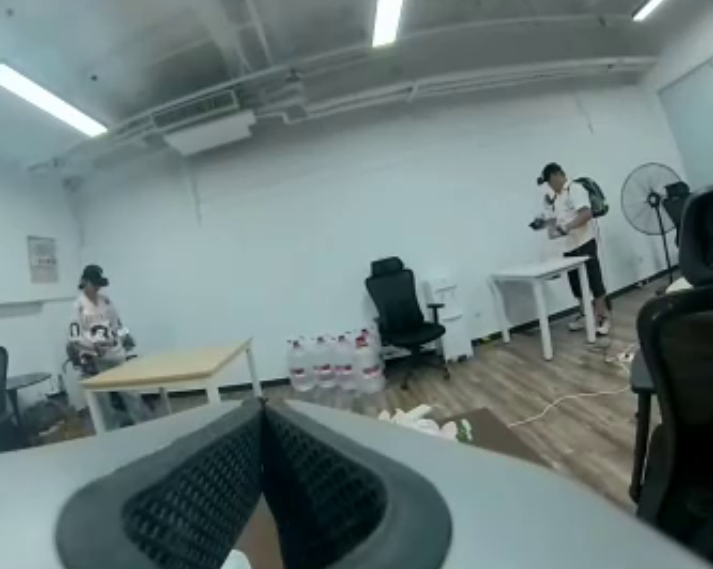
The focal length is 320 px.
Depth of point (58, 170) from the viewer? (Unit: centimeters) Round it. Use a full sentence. In camera coordinates, point (58, 170) has a depth of 282 cm.
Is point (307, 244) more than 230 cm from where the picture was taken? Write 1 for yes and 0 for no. 1
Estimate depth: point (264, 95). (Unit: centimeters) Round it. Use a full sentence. From the lens, point (264, 95) is about 291 cm away.
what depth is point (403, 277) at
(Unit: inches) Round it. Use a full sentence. Looking through the camera, point (403, 277) is about 134 in away.
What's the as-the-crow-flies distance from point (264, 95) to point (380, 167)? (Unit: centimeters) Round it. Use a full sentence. Point (380, 167) lies at a distance from point (264, 95) of about 149 cm.
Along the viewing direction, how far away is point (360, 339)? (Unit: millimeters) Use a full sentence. The distance from the camera to point (360, 339) is 3116 mm.
